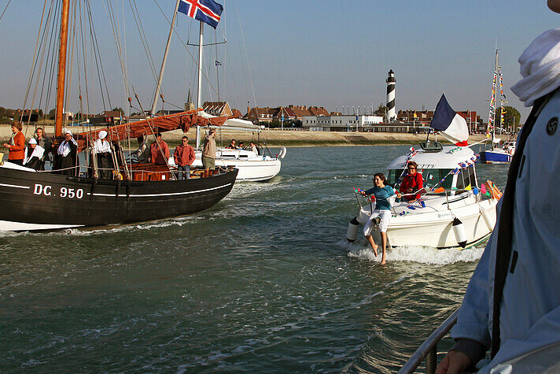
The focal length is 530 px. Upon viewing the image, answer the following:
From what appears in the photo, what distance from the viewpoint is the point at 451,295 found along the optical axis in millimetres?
10665

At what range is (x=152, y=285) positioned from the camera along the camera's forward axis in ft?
38.2

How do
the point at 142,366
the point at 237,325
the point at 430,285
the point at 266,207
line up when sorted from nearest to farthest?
the point at 142,366 < the point at 237,325 < the point at 430,285 < the point at 266,207

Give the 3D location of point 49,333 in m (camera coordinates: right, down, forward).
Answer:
(-3.75, 2.36, 8.91)

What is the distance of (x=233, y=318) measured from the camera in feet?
31.4

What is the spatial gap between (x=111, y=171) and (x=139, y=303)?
9.33 meters

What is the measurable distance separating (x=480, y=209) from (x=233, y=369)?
30.7 feet

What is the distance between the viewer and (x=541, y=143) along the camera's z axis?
1.41 metres

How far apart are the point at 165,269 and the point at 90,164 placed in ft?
26.8

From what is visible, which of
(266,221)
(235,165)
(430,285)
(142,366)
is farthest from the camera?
(235,165)

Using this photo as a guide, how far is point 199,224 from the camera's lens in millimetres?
19516

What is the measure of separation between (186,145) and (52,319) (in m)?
14.7

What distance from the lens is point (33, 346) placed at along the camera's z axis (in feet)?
27.7

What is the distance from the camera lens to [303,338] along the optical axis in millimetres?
8704

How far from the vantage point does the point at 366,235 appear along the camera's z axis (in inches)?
528

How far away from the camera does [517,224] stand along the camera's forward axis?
1.52 meters

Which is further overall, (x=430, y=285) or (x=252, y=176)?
(x=252, y=176)

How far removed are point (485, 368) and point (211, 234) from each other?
1646 centimetres

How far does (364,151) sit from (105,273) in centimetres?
6643

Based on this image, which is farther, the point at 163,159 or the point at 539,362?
the point at 163,159

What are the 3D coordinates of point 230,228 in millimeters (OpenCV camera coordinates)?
(-1730, 1429, 18612)

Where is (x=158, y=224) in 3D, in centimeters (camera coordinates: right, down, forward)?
(-430, 131, 1902)

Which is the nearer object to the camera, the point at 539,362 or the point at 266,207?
the point at 539,362
